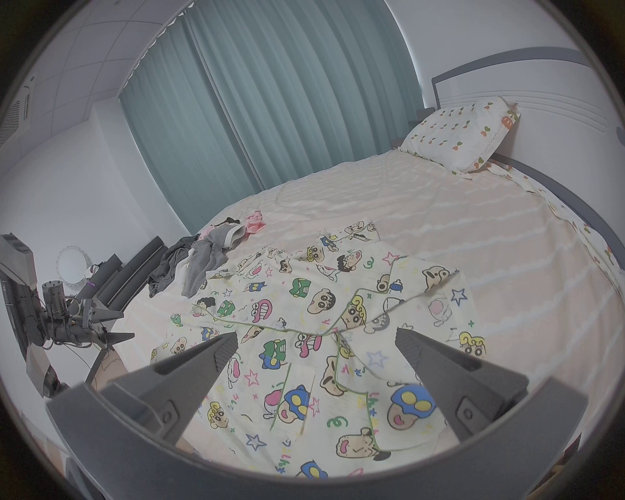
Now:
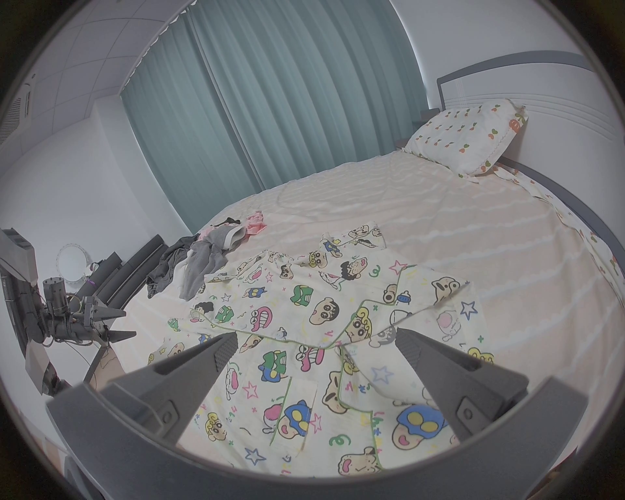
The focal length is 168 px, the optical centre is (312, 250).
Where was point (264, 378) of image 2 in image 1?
[264, 366]
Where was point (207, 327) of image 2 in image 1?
[209, 321]
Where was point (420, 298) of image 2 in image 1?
[411, 286]
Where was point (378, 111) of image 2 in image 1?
[374, 111]
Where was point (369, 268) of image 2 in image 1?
[364, 260]
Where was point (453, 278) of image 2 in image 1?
[443, 266]
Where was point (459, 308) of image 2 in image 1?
[450, 295]
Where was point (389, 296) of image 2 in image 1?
[382, 285]
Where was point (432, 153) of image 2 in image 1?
[427, 151]
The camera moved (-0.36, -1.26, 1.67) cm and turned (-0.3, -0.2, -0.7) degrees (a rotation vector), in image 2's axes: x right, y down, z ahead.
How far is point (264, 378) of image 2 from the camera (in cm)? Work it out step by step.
Same point in image 1: (264, 366)
Lens distortion: too large to triangulate
Estimated depth ≈ 19.9 cm
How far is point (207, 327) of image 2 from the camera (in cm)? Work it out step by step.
Same point in image 1: (209, 321)
Lens distortion: too large to triangulate
Estimated depth ≈ 30.6 cm
